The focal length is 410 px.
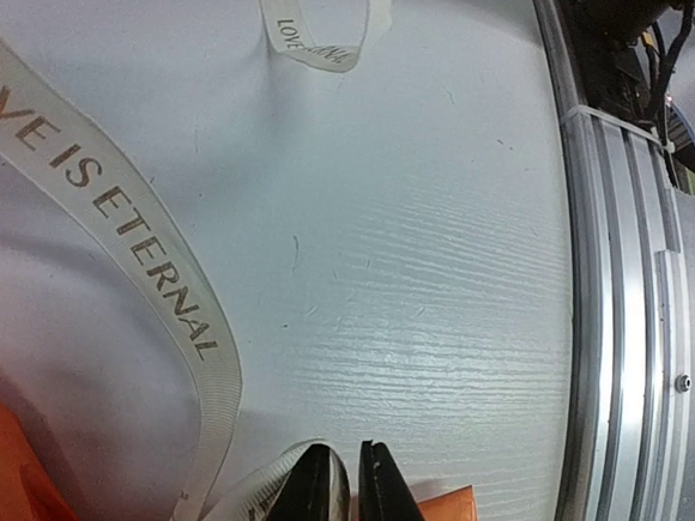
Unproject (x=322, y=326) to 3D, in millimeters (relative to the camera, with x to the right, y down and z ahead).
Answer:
(-10, 28, 170)

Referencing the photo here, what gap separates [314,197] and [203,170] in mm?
53

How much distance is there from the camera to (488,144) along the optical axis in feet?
0.698

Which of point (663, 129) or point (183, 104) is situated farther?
point (663, 129)

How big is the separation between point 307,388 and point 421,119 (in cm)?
14.7

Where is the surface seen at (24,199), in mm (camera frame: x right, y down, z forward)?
(-158, -29, 154)

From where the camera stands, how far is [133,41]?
18.7cm

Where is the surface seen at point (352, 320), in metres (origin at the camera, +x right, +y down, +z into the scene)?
(0.002, 0.026, 0.173)

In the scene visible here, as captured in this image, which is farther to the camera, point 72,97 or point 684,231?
point 684,231

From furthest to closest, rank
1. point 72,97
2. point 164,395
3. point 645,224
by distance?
point 645,224 > point 72,97 > point 164,395

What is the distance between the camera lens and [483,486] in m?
0.164

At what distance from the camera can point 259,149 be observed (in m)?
0.185

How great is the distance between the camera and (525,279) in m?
0.195

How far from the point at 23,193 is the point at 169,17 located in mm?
130

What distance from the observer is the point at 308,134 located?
0.192 meters

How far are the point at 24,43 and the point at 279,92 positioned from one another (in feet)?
0.576

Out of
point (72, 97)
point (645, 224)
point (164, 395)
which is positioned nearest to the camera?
point (164, 395)

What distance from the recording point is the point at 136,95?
0.588ft

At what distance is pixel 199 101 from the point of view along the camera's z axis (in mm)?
185

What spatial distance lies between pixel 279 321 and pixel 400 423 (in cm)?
6.8

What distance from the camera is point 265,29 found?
20.5 centimetres

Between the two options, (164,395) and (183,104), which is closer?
(164,395)
